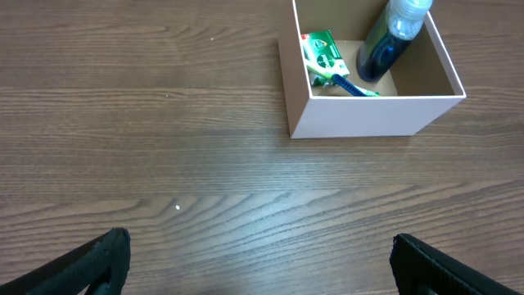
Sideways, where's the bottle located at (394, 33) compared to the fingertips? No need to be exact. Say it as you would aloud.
seventeen centimetres right
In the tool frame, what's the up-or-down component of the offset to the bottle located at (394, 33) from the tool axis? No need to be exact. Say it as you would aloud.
six centimetres up
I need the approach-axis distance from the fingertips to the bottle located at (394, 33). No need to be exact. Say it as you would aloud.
thirty centimetres
